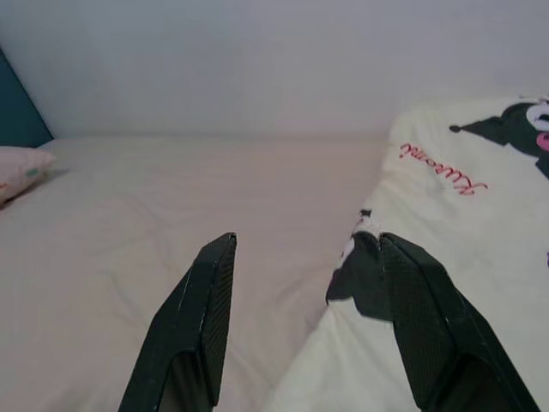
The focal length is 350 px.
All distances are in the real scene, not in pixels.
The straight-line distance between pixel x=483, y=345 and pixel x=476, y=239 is 41.0 centimeters.
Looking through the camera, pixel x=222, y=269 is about 8.8 centimeters away.
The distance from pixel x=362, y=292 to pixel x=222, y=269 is 32.5 centimeters.
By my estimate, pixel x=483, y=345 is 6.6 centimeters from the camera.
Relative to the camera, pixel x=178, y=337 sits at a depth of 6.8 centimeters.
